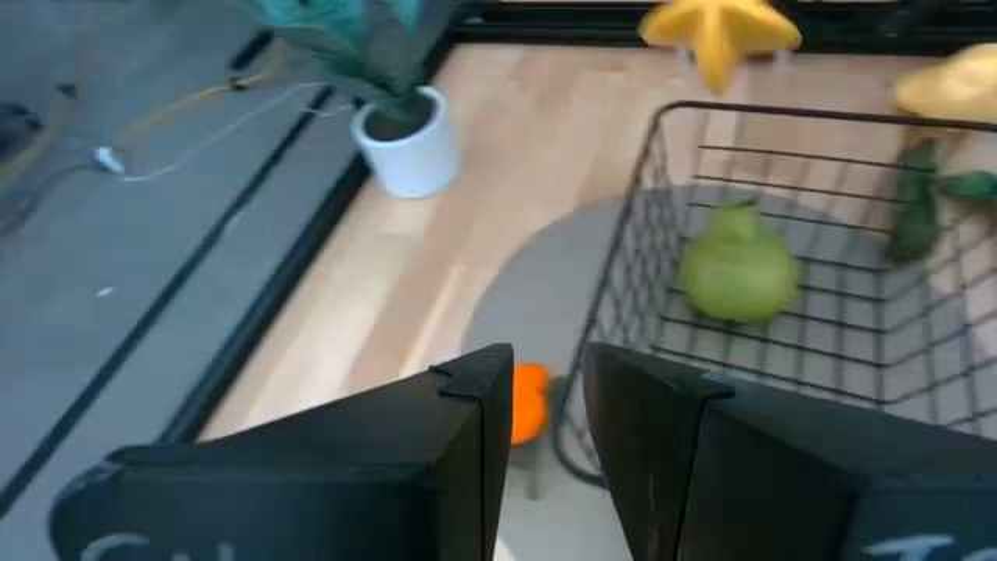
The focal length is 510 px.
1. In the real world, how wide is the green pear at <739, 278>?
That'd be about 76 millimeters.
